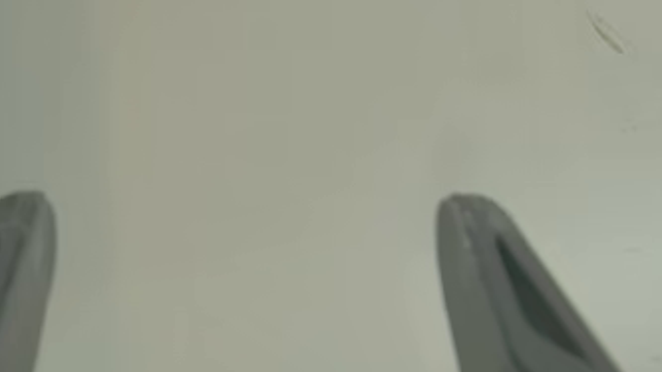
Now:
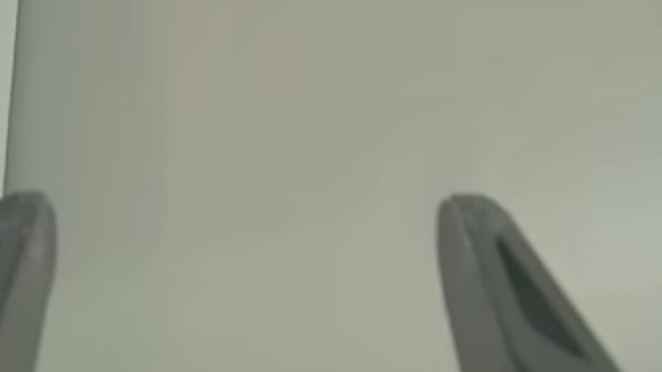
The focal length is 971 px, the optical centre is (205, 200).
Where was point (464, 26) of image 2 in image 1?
[392, 65]
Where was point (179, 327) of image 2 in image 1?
[127, 359]
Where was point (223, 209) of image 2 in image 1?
[167, 245]
